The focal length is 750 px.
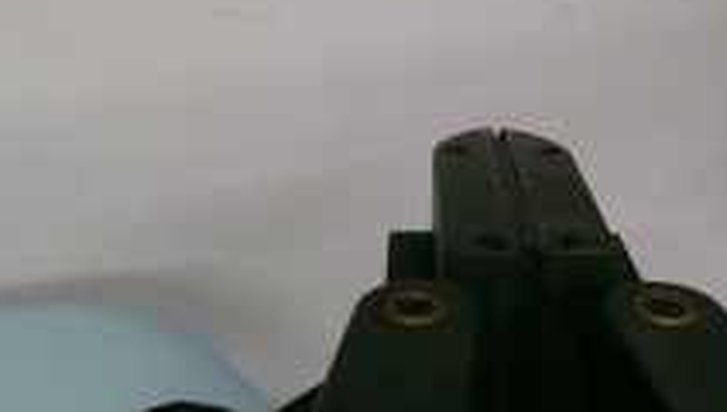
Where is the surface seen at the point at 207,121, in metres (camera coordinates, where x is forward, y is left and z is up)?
(0.173, 0.035, 0.019)

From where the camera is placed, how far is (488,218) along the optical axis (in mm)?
81

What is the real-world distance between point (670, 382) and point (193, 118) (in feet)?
0.439

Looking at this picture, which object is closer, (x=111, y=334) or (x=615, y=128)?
(x=111, y=334)

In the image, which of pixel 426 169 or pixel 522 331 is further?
pixel 426 169

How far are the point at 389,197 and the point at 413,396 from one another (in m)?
0.105

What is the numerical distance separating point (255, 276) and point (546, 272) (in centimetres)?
9.4

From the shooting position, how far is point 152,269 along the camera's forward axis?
15.9 cm

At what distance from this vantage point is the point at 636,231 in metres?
0.165

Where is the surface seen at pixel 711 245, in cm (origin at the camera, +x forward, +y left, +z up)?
(16.4, -8.0, -0.9)

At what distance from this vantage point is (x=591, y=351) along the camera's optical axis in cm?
7.4

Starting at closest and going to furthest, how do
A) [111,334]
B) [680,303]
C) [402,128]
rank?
[680,303] < [111,334] < [402,128]

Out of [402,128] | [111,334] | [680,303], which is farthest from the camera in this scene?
[402,128]

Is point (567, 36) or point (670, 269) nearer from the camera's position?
point (670, 269)

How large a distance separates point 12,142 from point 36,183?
0.012 metres

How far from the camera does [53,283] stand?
157mm

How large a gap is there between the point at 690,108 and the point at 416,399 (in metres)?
0.145

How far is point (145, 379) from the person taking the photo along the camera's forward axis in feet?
0.492

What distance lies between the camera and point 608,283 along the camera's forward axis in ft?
0.248

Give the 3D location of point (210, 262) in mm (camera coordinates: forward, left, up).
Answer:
(160, 31, -12)

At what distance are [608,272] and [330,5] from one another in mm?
130

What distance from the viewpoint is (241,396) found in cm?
14.9

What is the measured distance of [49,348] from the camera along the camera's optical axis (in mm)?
152
